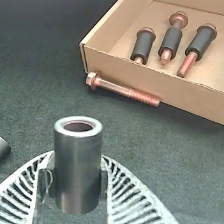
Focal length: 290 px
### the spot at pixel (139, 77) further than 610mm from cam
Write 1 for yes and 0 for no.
0

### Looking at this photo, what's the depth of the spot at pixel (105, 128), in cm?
roughly 28.6cm

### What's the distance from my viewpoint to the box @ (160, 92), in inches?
roughly 11.3in

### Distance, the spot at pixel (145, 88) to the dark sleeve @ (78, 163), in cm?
roughly 19.7cm

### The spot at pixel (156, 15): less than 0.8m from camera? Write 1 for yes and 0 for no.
1

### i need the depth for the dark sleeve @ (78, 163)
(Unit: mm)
roughly 106mm

